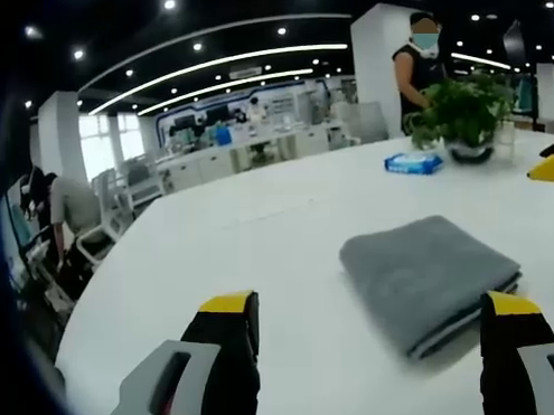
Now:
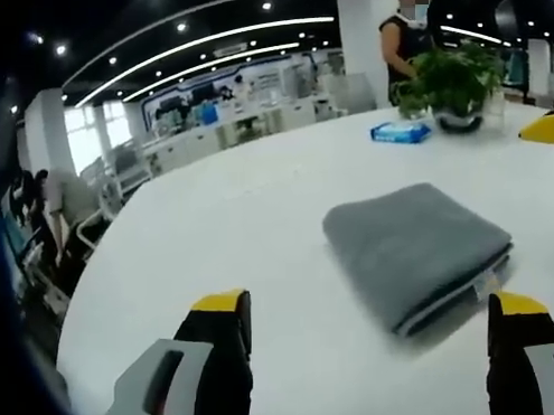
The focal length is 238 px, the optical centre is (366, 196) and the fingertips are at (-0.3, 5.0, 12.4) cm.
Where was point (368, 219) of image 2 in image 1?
[384, 250]
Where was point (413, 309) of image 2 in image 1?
[426, 334]
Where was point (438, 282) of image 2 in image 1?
[449, 309]
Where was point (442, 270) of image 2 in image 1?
[453, 297]
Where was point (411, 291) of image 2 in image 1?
[424, 317]
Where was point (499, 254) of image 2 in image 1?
[508, 283]
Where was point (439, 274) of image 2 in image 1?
[450, 302]
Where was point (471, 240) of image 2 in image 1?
[481, 269]
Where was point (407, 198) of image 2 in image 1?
[421, 230]
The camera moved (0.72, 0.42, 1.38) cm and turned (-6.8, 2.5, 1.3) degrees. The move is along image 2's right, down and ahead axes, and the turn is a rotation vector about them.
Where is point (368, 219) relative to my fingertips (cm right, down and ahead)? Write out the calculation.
In image 1: (384, 250)
Lens distortion: small
Corrected for the turn = (384, 250) rotated by (6.8, -2.5, -1.3) degrees = (374, 221)
Disparity in x = 374 - 368 = 6 px, too small to triangulate
Depth: about 28.4 cm
Right of the camera = (x - centre x) * depth / focal length = (368 - 366) * 28.4 / 238 = 0.2 cm
Down from the camera = (y - centre y) * depth / focal length = (219 - 196) * 28.4 / 238 = 2.7 cm
From the fingertips = (right, down, depth) - fingertips = (0.2, 2.7, 28.4) - (-0.3, 5.0, 12.4) = (0.5, -2.3, 16.0) cm
Between the fingers? no
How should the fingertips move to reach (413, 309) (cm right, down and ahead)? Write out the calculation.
In image 1: (426, 334)
Lens distortion: too large to triangulate
Depth: about 17.7 cm
Right of the camera: about 3.8 cm
Down from the camera: about 9.3 cm
From the fingertips = (right, down, depth) - fingertips = (3.8, 9.3, 17.7) - (-0.3, 5.0, 12.4) = (4.1, 4.3, 5.3) cm
Between the fingers? no
